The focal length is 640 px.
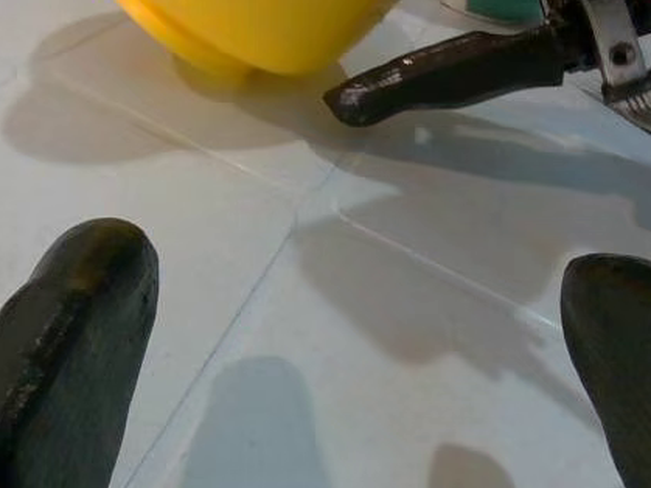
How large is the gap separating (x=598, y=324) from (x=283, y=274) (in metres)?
0.08

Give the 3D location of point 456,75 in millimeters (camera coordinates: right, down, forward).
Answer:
(39, -50, 186)

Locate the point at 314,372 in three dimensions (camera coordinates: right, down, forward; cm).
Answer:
(-0.2, 2.7, 13.5)

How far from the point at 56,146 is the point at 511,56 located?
0.13 meters

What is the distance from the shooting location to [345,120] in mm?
201

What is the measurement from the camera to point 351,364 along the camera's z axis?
0.453ft

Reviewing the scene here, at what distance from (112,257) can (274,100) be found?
137mm

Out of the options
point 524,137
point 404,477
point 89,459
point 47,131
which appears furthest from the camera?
point 524,137

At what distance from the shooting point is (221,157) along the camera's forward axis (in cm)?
18.5

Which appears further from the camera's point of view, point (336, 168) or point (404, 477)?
point (336, 168)

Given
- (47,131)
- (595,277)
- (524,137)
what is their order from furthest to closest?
(524,137) → (47,131) → (595,277)

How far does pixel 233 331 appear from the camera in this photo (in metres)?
0.14

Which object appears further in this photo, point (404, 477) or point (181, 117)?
point (181, 117)

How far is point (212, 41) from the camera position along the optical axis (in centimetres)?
19.8

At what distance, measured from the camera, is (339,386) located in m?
0.13

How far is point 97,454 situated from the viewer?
7.7 centimetres

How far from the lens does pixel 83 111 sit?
0.629ft

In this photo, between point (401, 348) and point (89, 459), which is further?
point (401, 348)

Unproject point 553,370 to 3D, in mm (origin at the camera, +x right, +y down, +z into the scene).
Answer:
(52, 29, 145)

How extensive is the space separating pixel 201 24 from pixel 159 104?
0.093 feet

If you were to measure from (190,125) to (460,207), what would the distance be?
0.282 ft

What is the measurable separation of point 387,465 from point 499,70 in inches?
4.66

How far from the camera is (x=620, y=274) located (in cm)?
9.1
